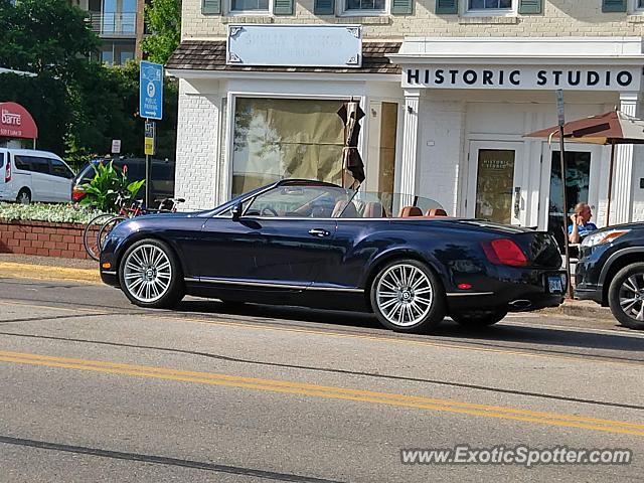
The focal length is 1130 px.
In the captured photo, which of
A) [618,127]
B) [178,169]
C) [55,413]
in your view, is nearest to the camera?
[55,413]

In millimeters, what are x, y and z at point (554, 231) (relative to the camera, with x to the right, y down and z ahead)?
(4215, -173, 20391)

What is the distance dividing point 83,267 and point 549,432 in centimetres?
1099

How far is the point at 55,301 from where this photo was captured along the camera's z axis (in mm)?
12453

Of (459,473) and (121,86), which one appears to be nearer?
(459,473)

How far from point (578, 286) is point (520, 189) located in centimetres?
803

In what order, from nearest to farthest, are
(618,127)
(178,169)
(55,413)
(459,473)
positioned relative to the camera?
(459,473) → (55,413) → (618,127) → (178,169)

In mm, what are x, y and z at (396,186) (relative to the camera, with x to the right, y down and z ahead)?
(1409, -1031, 21188)

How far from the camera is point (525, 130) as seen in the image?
20.4 m

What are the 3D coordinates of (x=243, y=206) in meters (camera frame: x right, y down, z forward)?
(-0.82, -0.36, 11.66)

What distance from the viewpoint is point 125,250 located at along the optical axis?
1209cm

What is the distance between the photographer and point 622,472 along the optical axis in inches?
230

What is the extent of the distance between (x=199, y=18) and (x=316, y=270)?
12098 mm

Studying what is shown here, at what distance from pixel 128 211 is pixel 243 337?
8.78 metres

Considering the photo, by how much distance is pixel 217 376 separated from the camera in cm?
796

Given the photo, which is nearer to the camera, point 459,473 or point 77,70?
point 459,473

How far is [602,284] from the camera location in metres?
12.6

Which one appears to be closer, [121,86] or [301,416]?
[301,416]

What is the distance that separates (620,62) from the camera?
18719 mm

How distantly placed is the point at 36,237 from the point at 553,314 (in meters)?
8.23

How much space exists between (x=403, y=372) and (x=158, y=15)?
2330 inches

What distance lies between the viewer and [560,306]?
563 inches

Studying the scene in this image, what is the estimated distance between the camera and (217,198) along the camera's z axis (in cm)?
2220
